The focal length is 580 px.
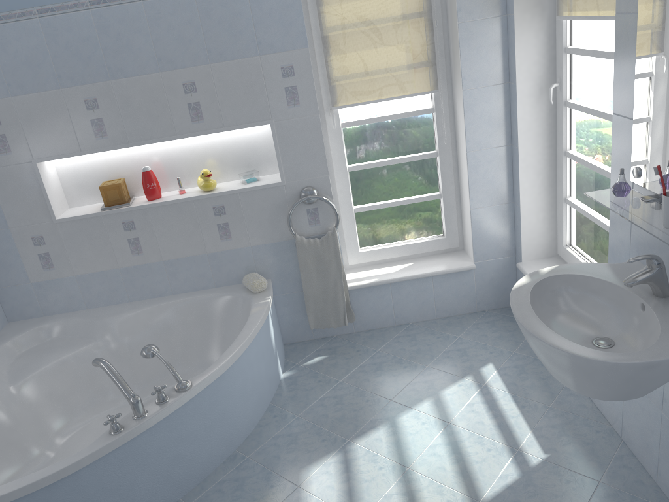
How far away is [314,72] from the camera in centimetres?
316

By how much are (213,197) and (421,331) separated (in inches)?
56.5

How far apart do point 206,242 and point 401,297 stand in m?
1.19

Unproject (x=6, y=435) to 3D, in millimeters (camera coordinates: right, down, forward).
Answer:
(-1548, 867, 2732)

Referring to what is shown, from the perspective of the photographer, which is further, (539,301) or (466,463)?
(466,463)

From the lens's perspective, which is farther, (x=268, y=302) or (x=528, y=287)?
(x=268, y=302)

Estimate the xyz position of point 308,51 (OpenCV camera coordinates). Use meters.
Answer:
(-0.13, -1.00, 2.92)

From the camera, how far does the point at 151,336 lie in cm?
325

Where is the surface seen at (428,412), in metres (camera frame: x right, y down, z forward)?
(0.45, 0.77, 2.76)

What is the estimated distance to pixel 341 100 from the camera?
3192mm

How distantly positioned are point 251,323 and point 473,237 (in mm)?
1383

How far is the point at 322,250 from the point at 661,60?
1.93 meters

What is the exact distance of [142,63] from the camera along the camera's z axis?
2.89 meters

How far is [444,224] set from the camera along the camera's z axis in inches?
139

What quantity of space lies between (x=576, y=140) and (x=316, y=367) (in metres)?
1.81

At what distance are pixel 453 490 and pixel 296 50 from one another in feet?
7.10

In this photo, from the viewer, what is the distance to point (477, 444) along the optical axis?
2.52 meters

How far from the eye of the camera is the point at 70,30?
2814 mm

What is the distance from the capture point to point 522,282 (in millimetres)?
2038

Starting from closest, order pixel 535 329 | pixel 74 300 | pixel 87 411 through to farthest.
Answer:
pixel 535 329 → pixel 87 411 → pixel 74 300

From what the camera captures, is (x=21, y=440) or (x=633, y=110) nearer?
(x=633, y=110)

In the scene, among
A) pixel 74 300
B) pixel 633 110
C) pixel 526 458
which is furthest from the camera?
pixel 74 300

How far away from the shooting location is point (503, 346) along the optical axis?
3.17 m
